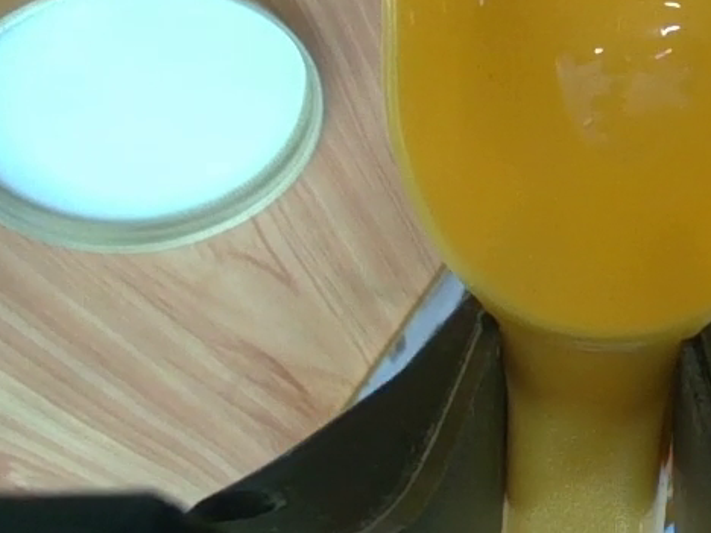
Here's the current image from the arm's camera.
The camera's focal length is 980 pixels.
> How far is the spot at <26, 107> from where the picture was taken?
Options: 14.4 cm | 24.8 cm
24.8 cm
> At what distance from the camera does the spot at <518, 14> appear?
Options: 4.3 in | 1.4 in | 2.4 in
4.3 in
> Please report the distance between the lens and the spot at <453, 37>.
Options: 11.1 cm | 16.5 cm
11.1 cm
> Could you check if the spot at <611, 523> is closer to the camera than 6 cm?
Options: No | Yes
No
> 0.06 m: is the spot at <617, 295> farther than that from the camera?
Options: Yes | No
Yes
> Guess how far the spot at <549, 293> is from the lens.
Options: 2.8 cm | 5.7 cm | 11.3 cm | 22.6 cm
11.3 cm
